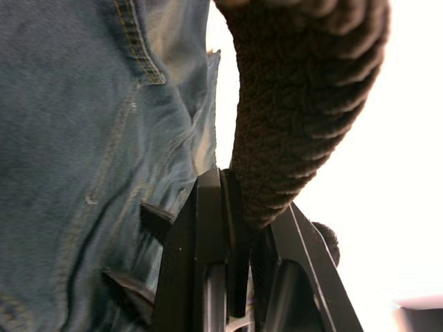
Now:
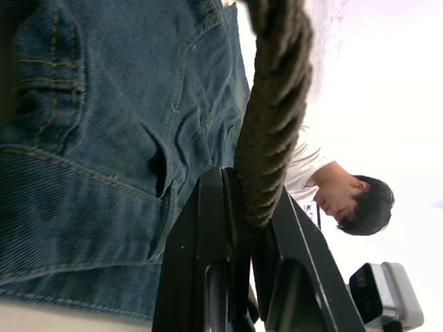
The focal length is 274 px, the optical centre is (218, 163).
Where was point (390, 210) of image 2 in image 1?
hidden
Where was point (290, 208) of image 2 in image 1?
on the gripper
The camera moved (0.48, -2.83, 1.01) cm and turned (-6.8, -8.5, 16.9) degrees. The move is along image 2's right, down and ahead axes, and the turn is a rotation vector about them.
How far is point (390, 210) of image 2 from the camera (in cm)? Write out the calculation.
Same point in image 1: hidden, so can't triangulate
Depth ≈ 84.5 cm
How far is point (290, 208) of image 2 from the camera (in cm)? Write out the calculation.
Same point in image 1: it moves with the camera, so can't triangulate
Depth ≈ 6.8 cm
